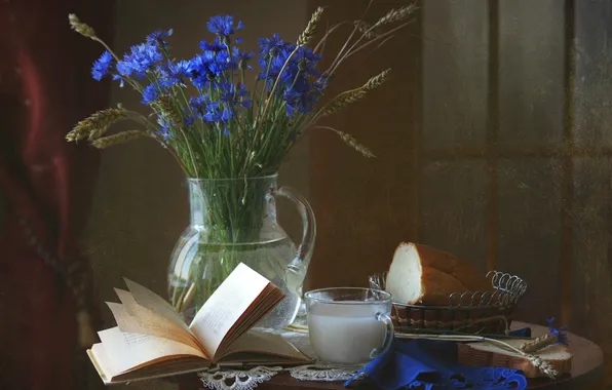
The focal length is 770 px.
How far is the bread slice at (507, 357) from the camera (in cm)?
117.2
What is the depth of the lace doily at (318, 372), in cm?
113.3
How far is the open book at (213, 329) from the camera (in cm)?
116.7
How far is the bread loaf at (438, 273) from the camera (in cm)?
133.8
